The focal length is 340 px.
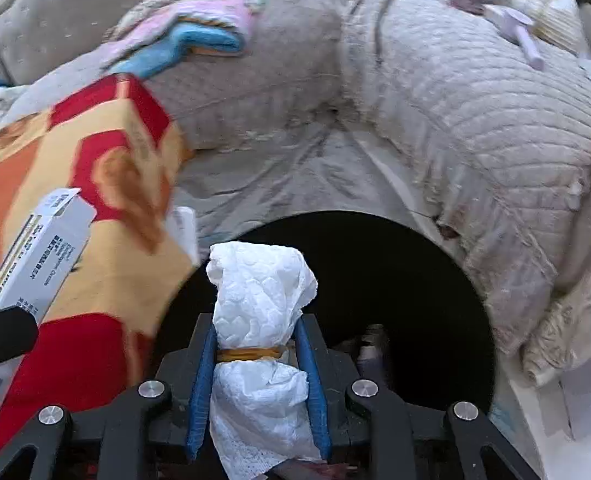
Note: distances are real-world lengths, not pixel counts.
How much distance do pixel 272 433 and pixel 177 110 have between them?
1.020m

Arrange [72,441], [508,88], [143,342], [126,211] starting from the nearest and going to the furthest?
[72,441] → [143,342] → [126,211] → [508,88]

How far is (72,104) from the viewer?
0.421 m

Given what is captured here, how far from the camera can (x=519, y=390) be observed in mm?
523

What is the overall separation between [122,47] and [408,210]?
3.110 feet

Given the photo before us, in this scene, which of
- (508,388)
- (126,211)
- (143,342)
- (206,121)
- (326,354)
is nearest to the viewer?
(326,354)

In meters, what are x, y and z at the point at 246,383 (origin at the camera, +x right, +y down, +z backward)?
(-0.014, 0.043, -0.094)

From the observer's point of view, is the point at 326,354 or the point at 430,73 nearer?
the point at 326,354

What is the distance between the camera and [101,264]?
0.213 meters

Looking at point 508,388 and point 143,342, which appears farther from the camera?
point 508,388

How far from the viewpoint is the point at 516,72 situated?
455 mm

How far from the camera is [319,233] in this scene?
0.233 meters

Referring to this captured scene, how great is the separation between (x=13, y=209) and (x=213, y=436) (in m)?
0.330

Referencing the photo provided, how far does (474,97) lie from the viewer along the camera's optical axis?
50.8cm

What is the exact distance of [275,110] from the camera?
104.0 centimetres

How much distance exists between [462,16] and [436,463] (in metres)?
0.940

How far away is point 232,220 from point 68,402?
0.764 metres

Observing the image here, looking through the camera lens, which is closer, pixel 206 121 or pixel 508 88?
pixel 508 88

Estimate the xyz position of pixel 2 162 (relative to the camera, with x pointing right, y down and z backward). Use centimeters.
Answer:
(-44.5, -12.3, -36.3)

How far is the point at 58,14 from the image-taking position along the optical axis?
967mm

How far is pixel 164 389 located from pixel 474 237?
66.4cm

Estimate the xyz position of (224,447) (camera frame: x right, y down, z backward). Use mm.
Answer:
(-22, 69, -95)

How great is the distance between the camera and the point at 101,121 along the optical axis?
35.5cm
